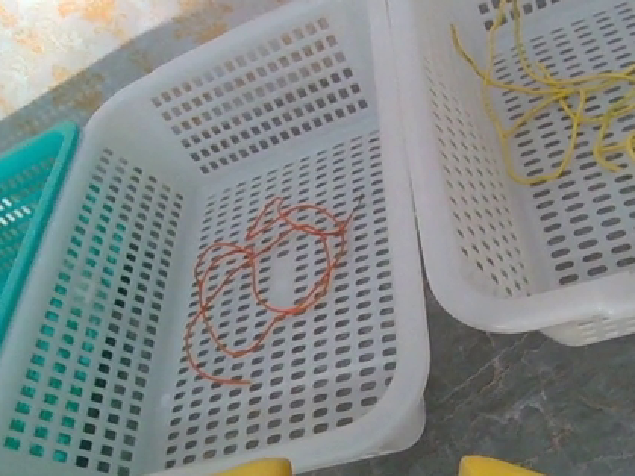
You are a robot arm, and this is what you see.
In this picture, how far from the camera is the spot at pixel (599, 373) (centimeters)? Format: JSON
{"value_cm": 28.6}

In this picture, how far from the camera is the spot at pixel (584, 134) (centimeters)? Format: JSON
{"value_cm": 37.2}

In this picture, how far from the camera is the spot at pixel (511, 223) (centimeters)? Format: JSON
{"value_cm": 34.1}

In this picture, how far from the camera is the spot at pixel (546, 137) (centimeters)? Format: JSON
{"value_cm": 38.9}

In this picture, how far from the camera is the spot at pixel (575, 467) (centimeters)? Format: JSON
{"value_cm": 26.7}

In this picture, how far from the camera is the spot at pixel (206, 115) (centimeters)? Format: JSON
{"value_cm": 50.7}

